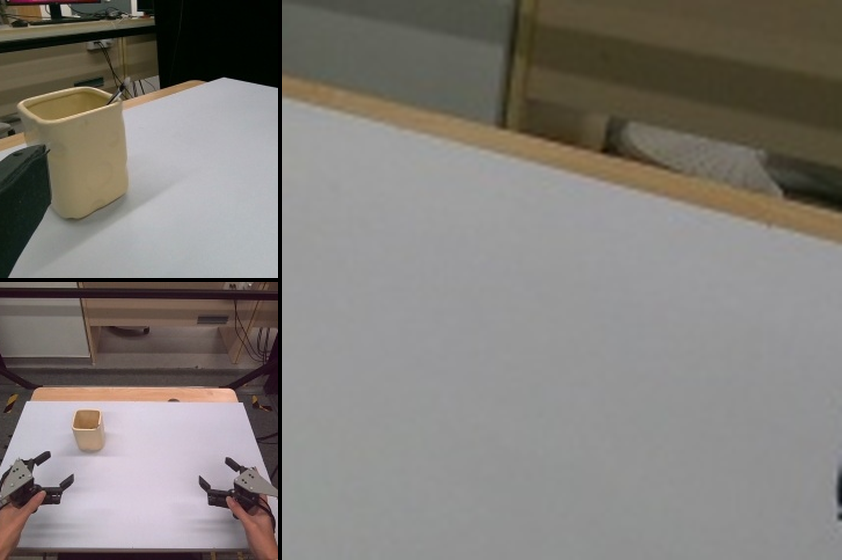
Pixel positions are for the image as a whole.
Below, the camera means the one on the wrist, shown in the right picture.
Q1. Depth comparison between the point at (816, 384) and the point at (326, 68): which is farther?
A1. the point at (326, 68)

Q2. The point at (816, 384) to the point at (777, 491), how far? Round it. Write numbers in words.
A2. six centimetres

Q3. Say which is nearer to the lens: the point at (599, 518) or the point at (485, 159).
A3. the point at (599, 518)

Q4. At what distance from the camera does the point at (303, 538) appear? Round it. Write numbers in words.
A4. twenty centimetres

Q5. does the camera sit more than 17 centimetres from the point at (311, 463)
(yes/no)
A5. yes

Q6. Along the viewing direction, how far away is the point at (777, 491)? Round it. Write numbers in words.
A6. twenty-five centimetres

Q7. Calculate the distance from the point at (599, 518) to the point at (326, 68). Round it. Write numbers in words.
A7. one hundred sixty-one centimetres

